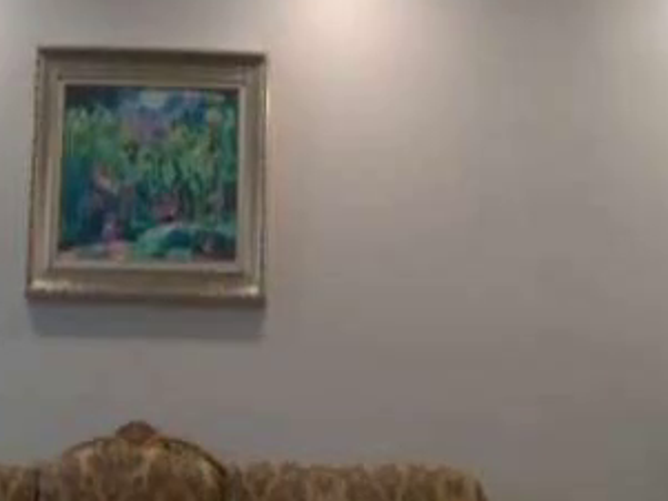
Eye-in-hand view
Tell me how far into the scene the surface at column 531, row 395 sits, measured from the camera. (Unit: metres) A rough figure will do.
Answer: 2.45
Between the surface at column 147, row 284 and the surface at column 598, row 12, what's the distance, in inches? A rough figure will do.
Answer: 69
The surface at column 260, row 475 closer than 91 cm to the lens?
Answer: Nope.
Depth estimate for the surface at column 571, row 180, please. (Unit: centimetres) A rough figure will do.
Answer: 262
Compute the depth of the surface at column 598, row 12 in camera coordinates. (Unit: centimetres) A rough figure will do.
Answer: 278
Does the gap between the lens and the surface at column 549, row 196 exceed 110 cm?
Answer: Yep.
